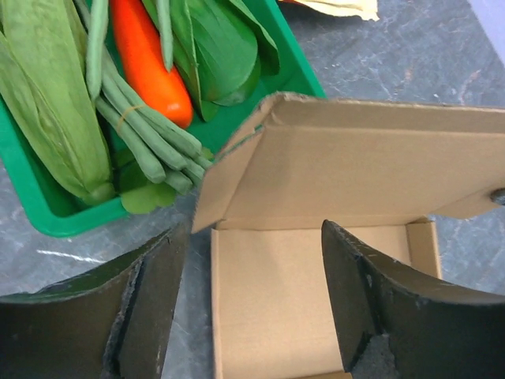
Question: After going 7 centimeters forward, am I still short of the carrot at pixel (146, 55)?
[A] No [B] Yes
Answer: B

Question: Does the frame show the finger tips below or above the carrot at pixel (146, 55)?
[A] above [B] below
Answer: B

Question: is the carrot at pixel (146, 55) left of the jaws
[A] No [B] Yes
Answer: B

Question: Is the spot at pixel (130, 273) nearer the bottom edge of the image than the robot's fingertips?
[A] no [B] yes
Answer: B

